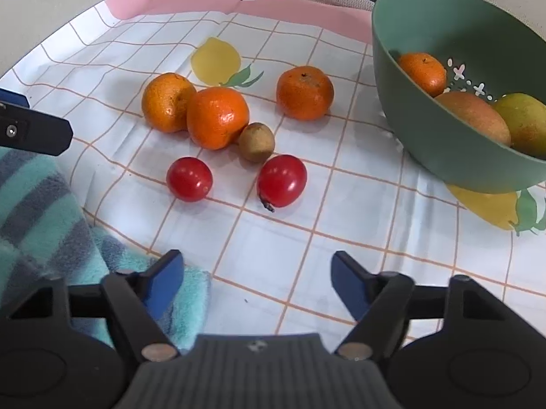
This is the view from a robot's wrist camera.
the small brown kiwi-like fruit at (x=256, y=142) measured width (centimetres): 2.5
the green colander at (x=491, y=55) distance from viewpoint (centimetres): 25.6
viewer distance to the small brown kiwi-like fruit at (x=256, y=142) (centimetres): 22.5
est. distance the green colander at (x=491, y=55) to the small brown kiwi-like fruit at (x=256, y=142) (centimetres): 25.3
